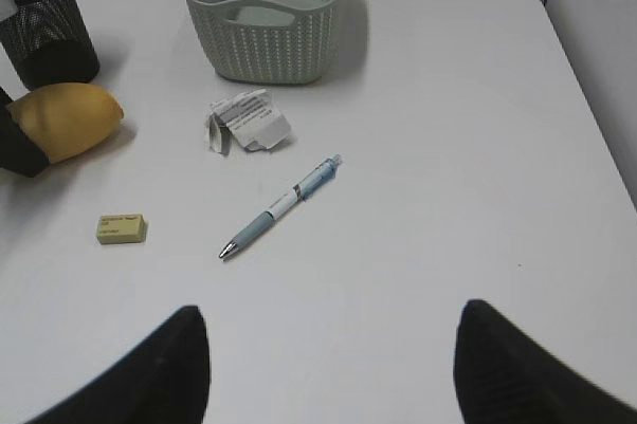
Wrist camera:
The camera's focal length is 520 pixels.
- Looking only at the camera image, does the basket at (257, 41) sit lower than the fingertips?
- No.
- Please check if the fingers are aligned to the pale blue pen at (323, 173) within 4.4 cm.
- no
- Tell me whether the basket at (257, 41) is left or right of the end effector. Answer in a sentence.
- The basket at (257, 41) is positioned to the gripper's left.
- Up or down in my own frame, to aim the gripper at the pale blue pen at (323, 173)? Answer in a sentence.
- In the gripper's frame, pointing straight at the pale blue pen at (323, 173) requires the gripper to move down.
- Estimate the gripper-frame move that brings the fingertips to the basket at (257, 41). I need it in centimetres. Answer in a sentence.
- In the tool frame, the offset from the fingertips to the basket at (257, 41) is 6.4 cm left, 3.7 cm up and 41.4 cm forward.
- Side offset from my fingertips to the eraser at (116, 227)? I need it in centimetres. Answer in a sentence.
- To line the gripper up with the eraser at (116, 227), it needs to move 16.4 cm left.
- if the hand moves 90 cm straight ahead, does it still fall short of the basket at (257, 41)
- no
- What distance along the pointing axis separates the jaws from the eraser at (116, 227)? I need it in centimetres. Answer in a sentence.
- The forward offset of the eraser at (116, 227) from the gripper's fingertips along the tool axis is 27.4 cm.
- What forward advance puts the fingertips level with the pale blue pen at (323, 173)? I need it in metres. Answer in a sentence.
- The forward distance from the fingertips along the gripper's axis to the pale blue pen at (323, 173) is 0.330 m.
